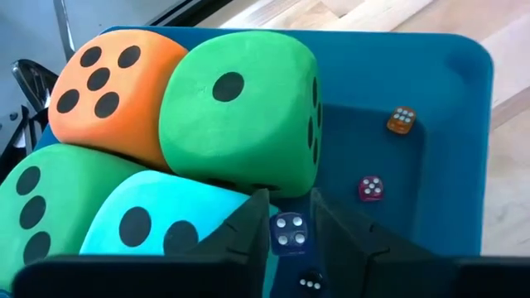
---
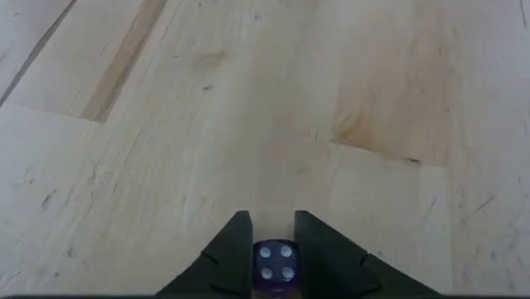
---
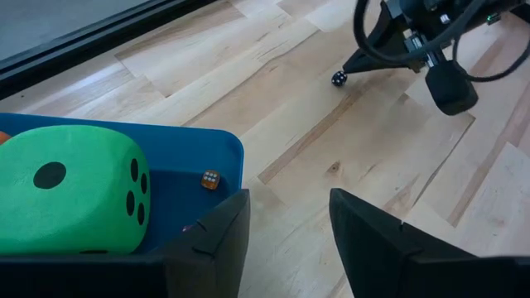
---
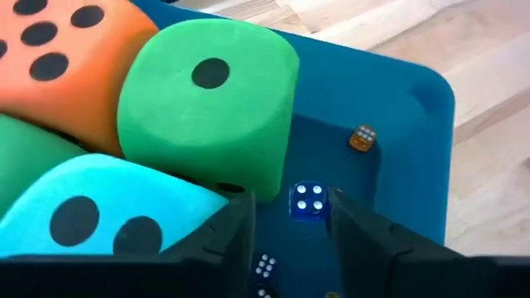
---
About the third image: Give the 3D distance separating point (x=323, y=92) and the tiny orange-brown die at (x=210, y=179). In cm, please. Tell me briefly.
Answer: Approximately 17.4 cm.
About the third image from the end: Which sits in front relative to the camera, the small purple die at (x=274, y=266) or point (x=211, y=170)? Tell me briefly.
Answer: The closer one is the small purple die at (x=274, y=266).
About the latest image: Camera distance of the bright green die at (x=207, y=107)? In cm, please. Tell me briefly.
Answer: 11.5 cm from the camera.
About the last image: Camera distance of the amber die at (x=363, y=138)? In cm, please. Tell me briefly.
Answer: The depth is 18.5 cm.
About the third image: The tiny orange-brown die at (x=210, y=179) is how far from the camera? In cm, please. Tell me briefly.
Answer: Depth: 24.4 cm.
